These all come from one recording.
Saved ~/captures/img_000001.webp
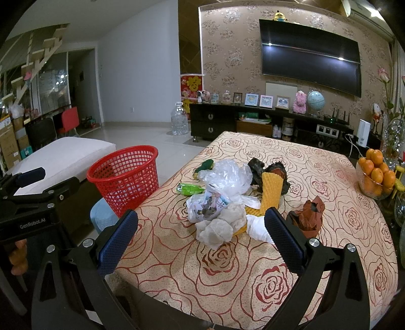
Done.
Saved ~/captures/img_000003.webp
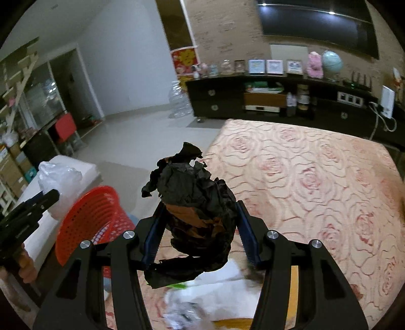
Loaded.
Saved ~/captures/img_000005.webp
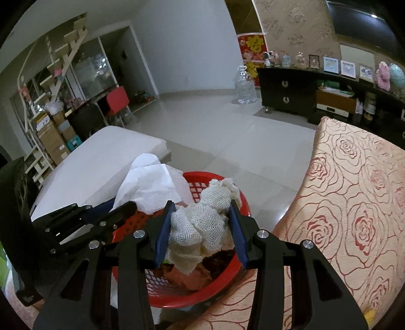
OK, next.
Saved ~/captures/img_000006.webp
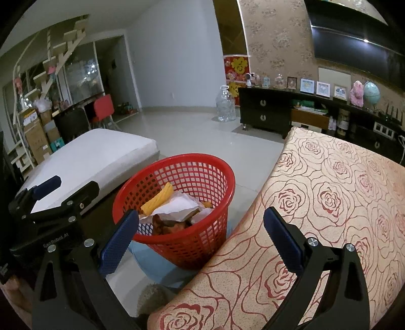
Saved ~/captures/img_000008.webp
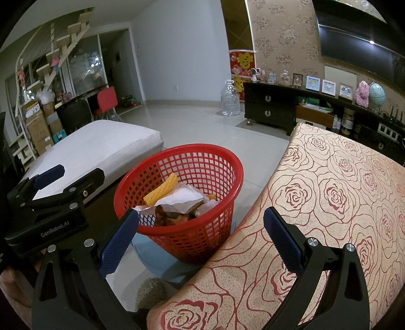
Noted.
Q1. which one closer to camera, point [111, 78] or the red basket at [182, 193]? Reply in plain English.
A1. Of point [111, 78] and the red basket at [182, 193], nearest the camera position is the red basket at [182, 193].

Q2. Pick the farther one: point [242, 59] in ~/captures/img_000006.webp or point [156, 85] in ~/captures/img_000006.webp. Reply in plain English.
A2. Of point [242, 59] in ~/captures/img_000006.webp and point [156, 85] in ~/captures/img_000006.webp, the more remote from the camera is point [156, 85] in ~/captures/img_000006.webp.

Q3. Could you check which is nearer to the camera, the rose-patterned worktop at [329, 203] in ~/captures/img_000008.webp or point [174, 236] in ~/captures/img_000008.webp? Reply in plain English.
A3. Between the rose-patterned worktop at [329, 203] in ~/captures/img_000008.webp and point [174, 236] in ~/captures/img_000008.webp, the one more in the foreground is point [174, 236] in ~/captures/img_000008.webp.

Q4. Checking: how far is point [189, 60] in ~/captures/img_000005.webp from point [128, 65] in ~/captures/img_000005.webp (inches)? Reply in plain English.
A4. Point [189, 60] in ~/captures/img_000005.webp and point [128, 65] in ~/captures/img_000005.webp are 93.0 inches apart.

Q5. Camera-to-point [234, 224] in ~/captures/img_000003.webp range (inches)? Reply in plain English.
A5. Point [234, 224] in ~/captures/img_000003.webp has a depth from the camera of 3.9 inches.

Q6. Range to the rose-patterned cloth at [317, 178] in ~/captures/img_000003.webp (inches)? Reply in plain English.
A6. By my estimate, the rose-patterned cloth at [317, 178] in ~/captures/img_000003.webp is 10.6 inches from the camera.

